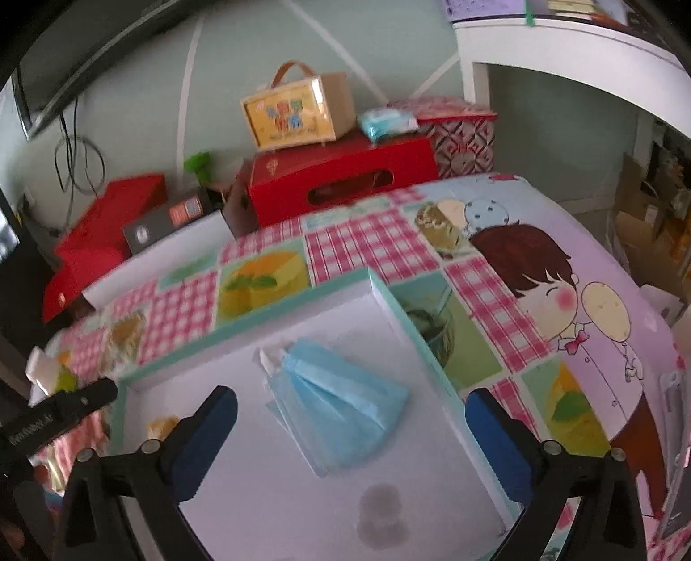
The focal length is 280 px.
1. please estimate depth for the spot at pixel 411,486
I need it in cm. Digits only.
13.0
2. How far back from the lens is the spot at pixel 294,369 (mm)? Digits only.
177
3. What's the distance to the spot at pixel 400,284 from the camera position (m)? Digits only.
0.255
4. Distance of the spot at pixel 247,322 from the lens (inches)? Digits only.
9.0
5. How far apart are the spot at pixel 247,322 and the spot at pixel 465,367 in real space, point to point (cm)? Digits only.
18.3
